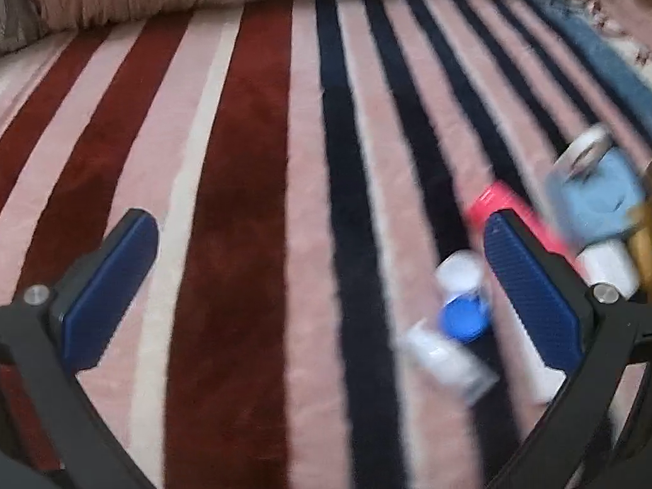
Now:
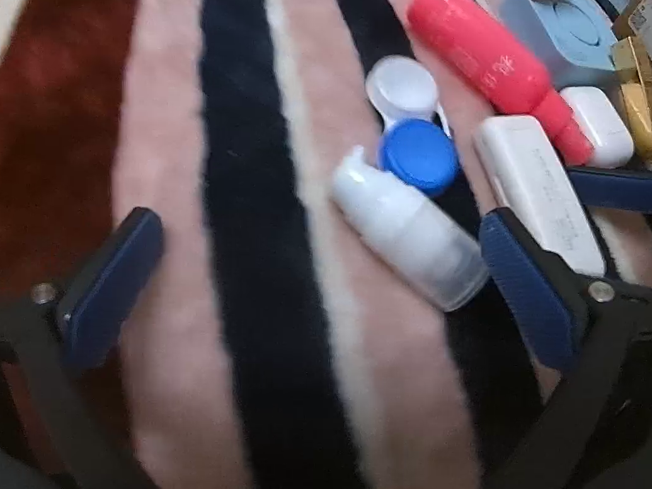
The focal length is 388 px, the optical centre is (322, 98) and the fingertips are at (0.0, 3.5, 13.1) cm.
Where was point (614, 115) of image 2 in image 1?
[625, 261]
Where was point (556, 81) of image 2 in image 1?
[580, 244]
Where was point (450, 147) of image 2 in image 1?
[483, 312]
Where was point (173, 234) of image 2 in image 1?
[321, 366]
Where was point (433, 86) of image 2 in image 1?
[477, 272]
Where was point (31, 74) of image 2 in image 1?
[214, 262]
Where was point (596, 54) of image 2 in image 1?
[613, 218]
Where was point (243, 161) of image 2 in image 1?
[361, 324]
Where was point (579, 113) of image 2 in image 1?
[590, 269]
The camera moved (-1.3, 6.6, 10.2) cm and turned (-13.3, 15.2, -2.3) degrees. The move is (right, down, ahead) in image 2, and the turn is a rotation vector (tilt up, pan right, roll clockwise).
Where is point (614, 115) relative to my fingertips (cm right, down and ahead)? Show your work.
In image 1: (625, 261)
Lens distortion: too large to triangulate
Depth by eye ≈ 17.2 cm
Right of the camera ≈ 16.4 cm
Down from the camera ≈ 0.9 cm
Offset = (right, down, depth) - fingertips = (16.4, 0.9, 17.2) - (0.0, 3.5, 13.1) = (16.4, -2.6, 4.1) cm
Is that point where the fingertips would close? no
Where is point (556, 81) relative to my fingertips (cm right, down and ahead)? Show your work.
In image 1: (580, 244)
Lens distortion: too large to triangulate
Depth by eye ≈ 18.8 cm
Right of the camera ≈ 13.1 cm
Down from the camera ≈ -1.0 cm
Offset = (right, down, depth) - fingertips = (13.1, -1.0, 18.8) - (0.0, 3.5, 13.1) = (13.1, -4.5, 5.7) cm
Is that point where the fingertips would close? no
